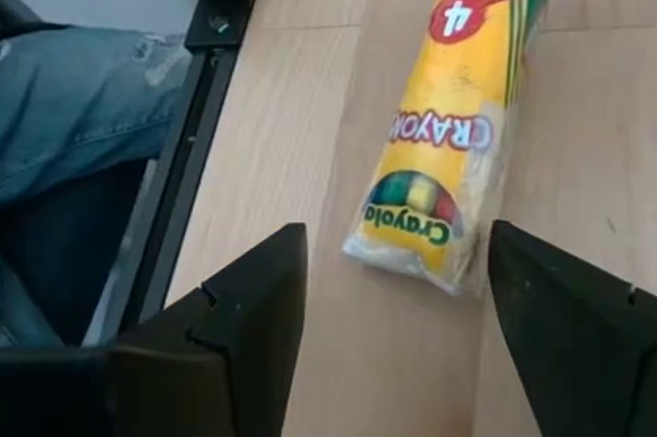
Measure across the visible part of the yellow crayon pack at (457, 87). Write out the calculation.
Actual size ≈ 2.6 cm
Edge pixels: (413, 72), (515, 108)
Apparent size = √((515 − 413)² + (108 − 72)²) = 108 px
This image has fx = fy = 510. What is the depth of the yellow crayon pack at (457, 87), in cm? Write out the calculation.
Distance = focal length × actual size ÷ apparent size = 510 × 2.6 ÷ 108 = 12.3 cm
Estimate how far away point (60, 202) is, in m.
0.58
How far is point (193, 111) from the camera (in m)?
0.18
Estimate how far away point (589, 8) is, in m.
0.14
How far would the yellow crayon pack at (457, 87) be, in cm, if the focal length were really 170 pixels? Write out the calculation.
Distance = focal length × actual size ÷ apparent size = 170 × 2.6 ÷ 108 = 4.1 cm
